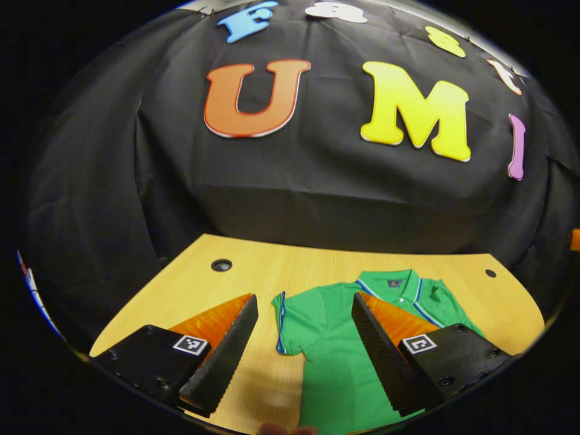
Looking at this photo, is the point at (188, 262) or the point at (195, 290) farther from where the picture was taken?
The point at (188, 262).
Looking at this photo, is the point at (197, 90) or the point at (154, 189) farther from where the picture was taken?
The point at (154, 189).
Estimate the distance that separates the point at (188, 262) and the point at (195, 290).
5.0 inches.
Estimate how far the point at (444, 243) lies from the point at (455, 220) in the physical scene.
3.8 inches.
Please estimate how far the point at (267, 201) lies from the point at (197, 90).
18.4 inches.
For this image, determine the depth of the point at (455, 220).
17.3 inches.
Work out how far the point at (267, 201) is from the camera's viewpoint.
20.1 inches.
